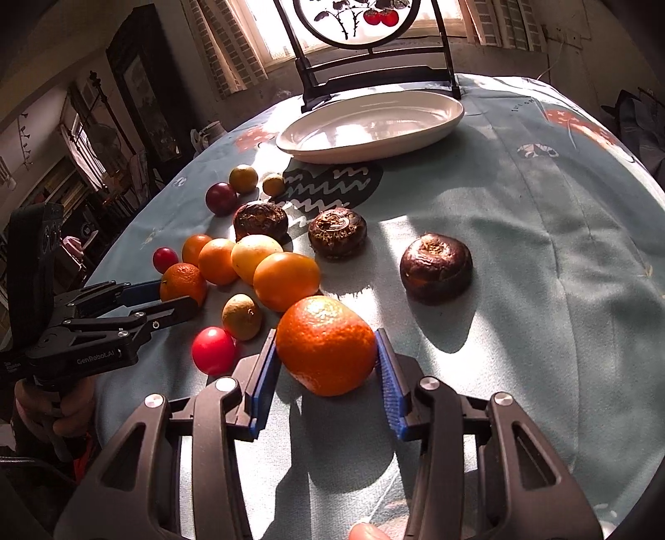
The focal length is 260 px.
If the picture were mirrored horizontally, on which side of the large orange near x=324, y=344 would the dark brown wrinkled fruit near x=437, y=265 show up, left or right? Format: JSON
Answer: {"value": "left"}
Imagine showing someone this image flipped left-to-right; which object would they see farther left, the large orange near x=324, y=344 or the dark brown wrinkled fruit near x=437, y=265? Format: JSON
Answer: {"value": "the dark brown wrinkled fruit"}
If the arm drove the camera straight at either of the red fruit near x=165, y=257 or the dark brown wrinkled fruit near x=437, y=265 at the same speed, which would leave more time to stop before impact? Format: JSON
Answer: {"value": "the red fruit"}
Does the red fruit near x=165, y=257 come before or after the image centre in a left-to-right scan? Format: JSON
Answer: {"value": "before"}
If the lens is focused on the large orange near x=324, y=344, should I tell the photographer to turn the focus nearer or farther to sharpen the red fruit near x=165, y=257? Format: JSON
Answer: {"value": "farther"}
